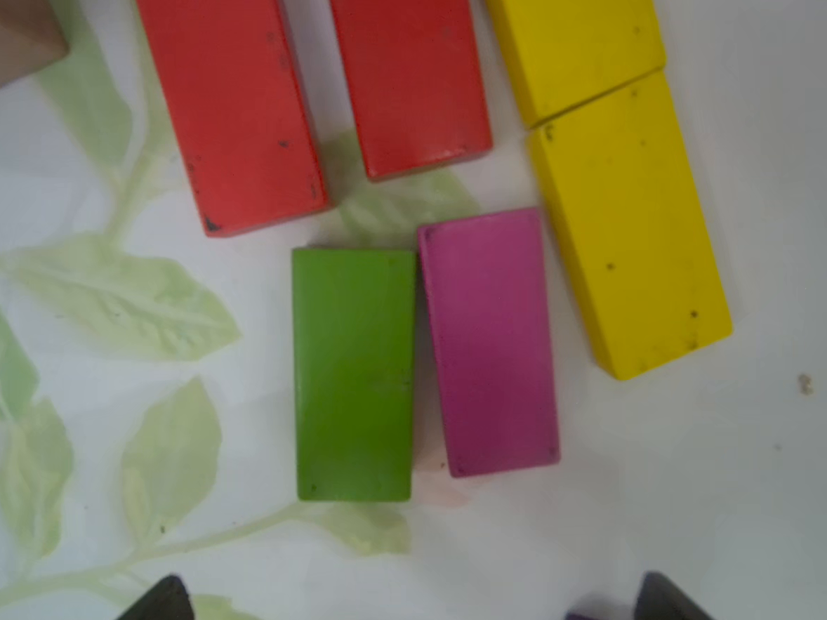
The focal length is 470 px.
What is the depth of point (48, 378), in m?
0.131
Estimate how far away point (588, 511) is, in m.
0.138
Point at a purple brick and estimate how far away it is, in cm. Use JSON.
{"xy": [481, 255], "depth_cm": 10.9}
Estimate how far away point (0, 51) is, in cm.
10.5
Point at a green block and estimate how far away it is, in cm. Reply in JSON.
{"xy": [350, 287], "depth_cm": 11.1}
